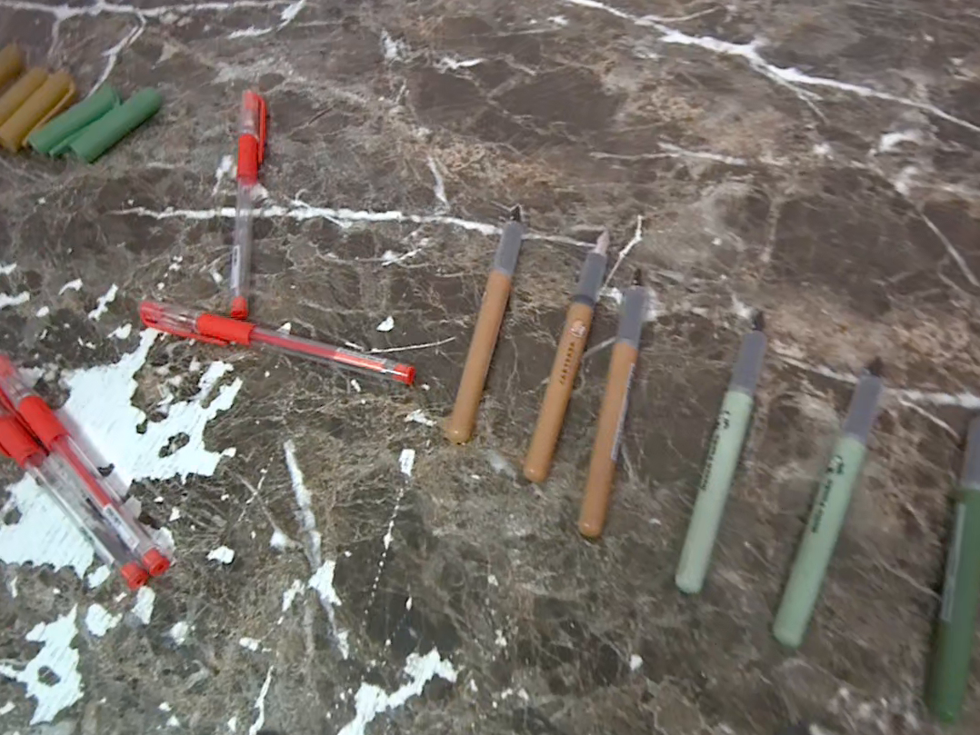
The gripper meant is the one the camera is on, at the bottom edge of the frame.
how much further does the gripper need to advance to be level with the pens @ (552, 393)
In cm, please. Roughly is fine. Format: JSON
=> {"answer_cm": 18}
